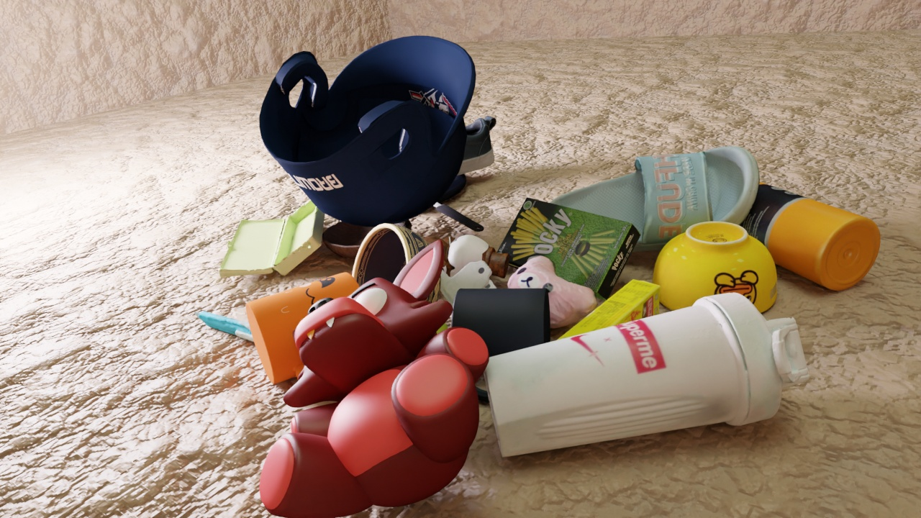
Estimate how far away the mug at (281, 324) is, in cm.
60.3
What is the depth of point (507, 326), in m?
0.531
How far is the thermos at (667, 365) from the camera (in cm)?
47.7
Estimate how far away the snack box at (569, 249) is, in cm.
72.5
